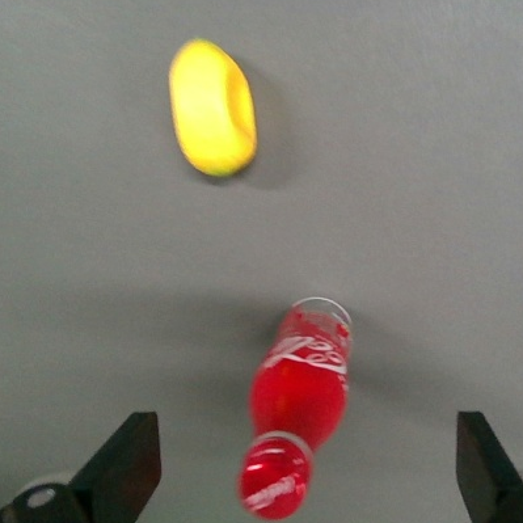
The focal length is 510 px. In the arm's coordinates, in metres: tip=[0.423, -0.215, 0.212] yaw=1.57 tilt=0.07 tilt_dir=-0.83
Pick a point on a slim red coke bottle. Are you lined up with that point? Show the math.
Slim red coke bottle: pixel (299, 386)
Going straight down, the gripper lands at: (335, 271)
Gap right in the picture ≈ -0.011 m
Gap up in the picture ≈ -0.027 m
Picture right, in the arm's axes = (cos(yaw), sin(yaw)) = (cos(1.57), sin(1.57)) = (0.001, 1.000)
Picture up, in the arm's axes = (-sin(yaw), cos(yaw)) = (-1.000, 0.001)
Move = gap right * picture right + gap up * picture up = -0.011 * (0.001, 1.000) + (-0.027) * (-1.000, 0.001) = (0.027, -0.011) m
Target = tip + move = (0.423, -0.215) + (0.027, -0.011) = (0.450, -0.226) m
Length of the move = sqrt(0.027^2 + (-0.011)^2) = 0.029 m
Lined up (within 0.02 m)? 0.029 >= 0.02, so no
